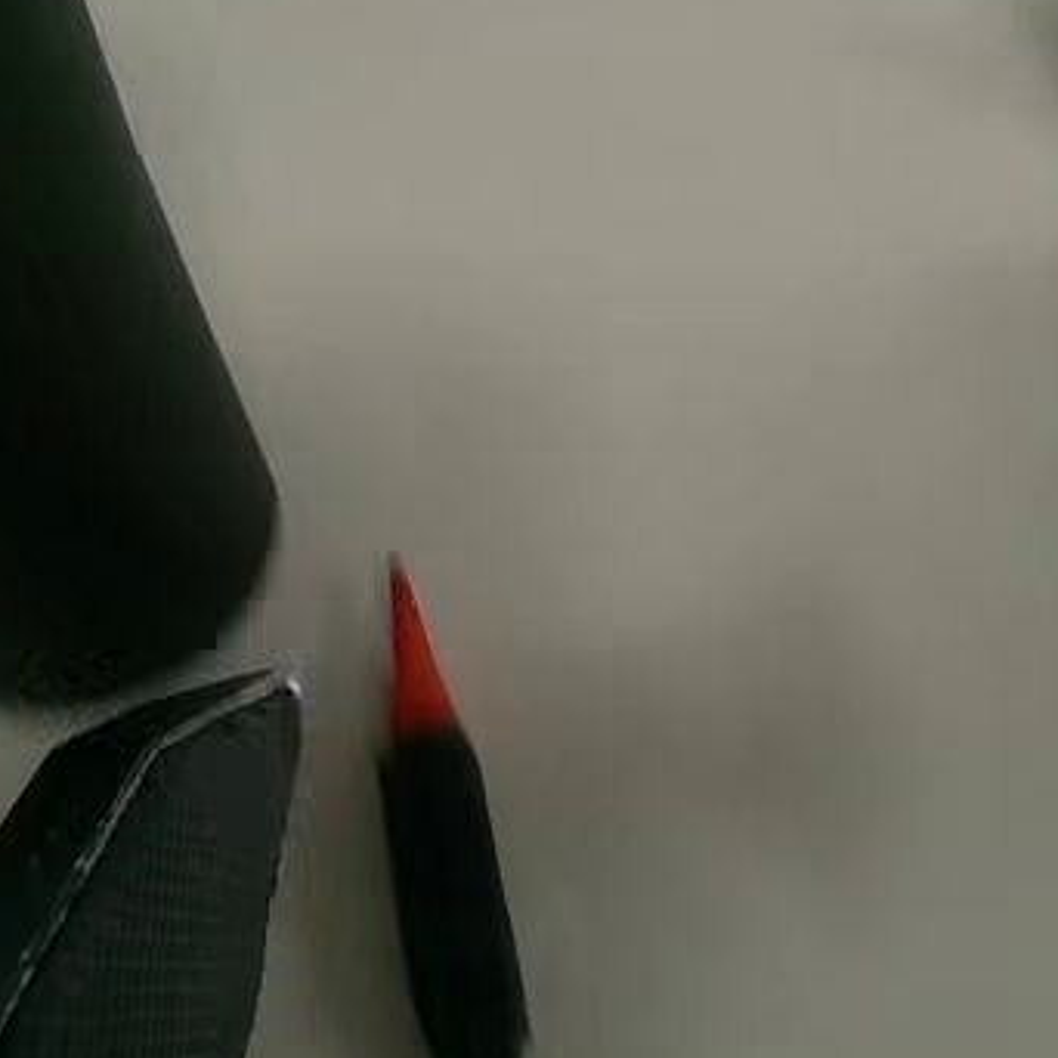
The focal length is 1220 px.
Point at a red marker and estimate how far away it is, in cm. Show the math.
Location: (465, 979)
Edge pixels: (408, 963), (514, 944)
Span in pixels = sqrt((514 - 408)**2 + (963 - 944)**2) = 108 px
Physical span ~ 1.4 cm
Depth = focal length * physical span / span in pixels = 1220 * 1.4 / 108 = 15.8 cm
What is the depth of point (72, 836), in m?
0.068
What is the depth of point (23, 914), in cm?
6.3
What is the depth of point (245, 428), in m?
0.179
